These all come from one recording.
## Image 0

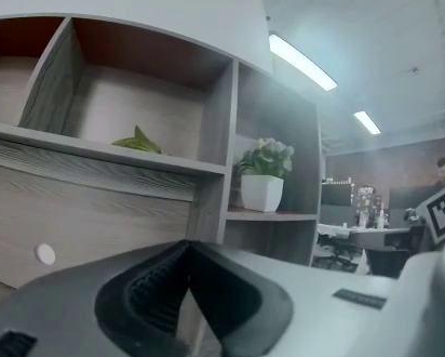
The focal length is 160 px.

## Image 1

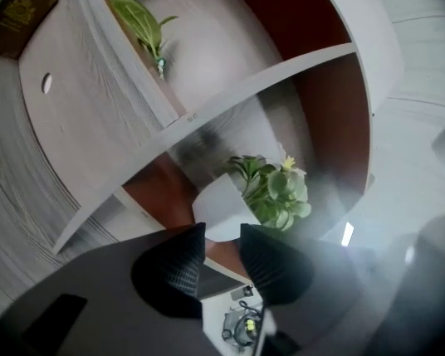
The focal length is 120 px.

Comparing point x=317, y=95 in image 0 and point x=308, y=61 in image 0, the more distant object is point x=317, y=95 in image 0.
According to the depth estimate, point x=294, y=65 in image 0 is 153.5 cm from the camera.
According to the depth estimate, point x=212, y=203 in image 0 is 26.2 cm from the camera.
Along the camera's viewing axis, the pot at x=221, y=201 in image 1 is 14.2 cm out.
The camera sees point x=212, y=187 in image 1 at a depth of 15.8 cm.
